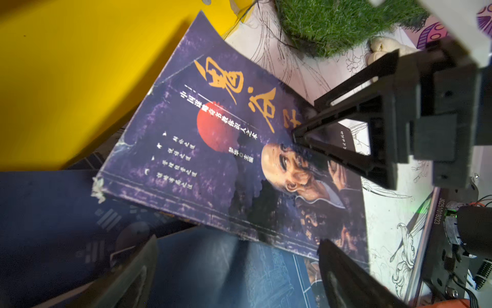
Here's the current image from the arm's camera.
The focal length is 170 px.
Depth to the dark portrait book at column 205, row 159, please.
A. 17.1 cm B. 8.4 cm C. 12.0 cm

C.

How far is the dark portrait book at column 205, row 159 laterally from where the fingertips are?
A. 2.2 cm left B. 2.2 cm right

A.

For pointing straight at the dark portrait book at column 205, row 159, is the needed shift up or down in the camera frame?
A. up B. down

A.

